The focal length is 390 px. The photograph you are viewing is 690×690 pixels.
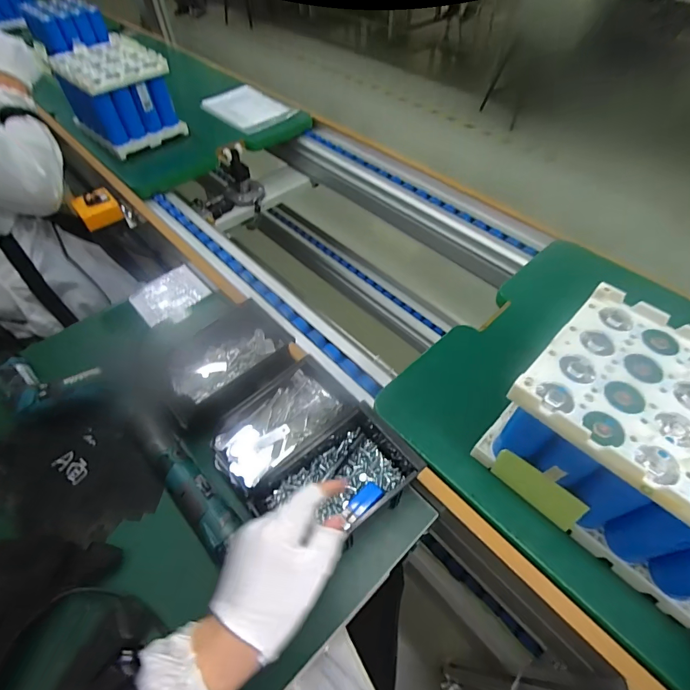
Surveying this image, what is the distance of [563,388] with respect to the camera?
351 millimetres

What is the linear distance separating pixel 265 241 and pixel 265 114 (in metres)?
0.42

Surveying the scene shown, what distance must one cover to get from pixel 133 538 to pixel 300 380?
0.26 metres

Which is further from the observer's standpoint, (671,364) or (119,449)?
(119,449)

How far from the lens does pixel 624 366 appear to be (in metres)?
0.37

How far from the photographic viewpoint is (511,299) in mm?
611

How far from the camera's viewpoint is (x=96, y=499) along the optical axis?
1.602 ft

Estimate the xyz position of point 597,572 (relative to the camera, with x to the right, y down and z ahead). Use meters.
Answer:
(0.252, 0.227, 0.396)

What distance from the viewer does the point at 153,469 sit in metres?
0.48

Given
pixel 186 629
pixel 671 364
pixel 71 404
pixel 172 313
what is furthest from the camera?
pixel 172 313

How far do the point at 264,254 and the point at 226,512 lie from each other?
1.08 metres

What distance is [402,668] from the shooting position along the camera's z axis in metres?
0.94

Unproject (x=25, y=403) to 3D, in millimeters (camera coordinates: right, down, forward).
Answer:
(-421, 77, 522)

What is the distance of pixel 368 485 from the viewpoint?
444 millimetres

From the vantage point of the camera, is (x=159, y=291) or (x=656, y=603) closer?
(x=656, y=603)

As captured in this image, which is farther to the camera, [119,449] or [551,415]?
[119,449]

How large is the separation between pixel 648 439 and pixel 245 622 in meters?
0.34

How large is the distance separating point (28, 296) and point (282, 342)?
2.099 feet

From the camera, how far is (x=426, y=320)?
1.10 metres

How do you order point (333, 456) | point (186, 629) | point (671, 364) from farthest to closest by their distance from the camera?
point (333, 456)
point (671, 364)
point (186, 629)

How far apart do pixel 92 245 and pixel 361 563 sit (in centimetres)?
92.6

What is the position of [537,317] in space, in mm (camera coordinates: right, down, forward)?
(285, -41, 583)

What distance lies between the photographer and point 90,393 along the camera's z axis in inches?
21.46
